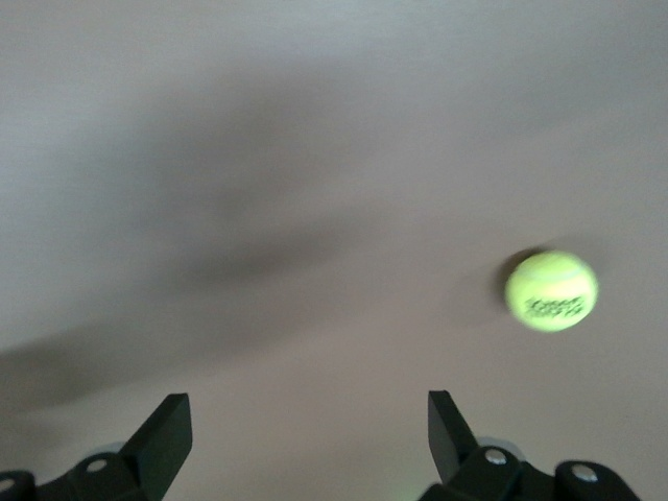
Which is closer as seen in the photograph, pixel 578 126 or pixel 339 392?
pixel 578 126

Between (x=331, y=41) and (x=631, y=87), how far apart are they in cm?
23.9

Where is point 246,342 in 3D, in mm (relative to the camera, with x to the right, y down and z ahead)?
(-93, 94, 418)

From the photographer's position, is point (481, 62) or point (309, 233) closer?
point (481, 62)

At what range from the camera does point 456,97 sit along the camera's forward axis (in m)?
0.314

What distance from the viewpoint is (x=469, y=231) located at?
0.369m

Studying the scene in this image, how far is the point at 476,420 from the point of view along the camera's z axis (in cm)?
48.7

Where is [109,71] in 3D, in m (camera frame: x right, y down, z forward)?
(-0.168, -0.134, 0.296)

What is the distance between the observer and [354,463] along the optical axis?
0.517m

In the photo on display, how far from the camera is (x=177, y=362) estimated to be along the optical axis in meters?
0.427

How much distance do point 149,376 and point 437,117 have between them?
0.389 meters

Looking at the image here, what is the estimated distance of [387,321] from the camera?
1.354ft

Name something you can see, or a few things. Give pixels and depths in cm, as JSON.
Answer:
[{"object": "ball", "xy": [552, 290], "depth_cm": 33.8}]

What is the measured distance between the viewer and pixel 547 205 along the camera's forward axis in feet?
1.180

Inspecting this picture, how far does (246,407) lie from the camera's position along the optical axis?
0.461 m

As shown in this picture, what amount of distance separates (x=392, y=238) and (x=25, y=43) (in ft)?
1.037

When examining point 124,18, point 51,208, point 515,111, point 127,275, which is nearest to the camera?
point 124,18

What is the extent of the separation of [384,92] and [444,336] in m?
0.253
